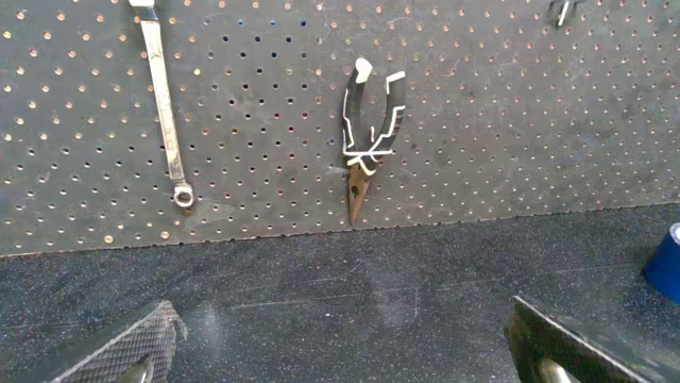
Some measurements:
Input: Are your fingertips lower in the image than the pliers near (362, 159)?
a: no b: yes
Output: b
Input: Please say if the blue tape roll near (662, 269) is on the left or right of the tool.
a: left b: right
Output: b
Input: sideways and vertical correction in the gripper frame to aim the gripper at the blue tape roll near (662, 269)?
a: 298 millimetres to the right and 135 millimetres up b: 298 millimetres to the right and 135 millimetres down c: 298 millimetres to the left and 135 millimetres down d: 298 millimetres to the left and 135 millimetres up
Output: b
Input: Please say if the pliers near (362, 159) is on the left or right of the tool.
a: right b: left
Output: a
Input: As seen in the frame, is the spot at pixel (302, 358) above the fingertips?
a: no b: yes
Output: a
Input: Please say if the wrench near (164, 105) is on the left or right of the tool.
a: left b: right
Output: a
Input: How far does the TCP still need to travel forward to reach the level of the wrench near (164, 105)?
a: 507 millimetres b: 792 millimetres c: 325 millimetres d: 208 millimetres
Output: d
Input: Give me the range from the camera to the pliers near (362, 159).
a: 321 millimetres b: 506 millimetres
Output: a
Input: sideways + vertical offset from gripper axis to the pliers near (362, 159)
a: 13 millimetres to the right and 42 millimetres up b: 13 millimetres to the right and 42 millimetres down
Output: b
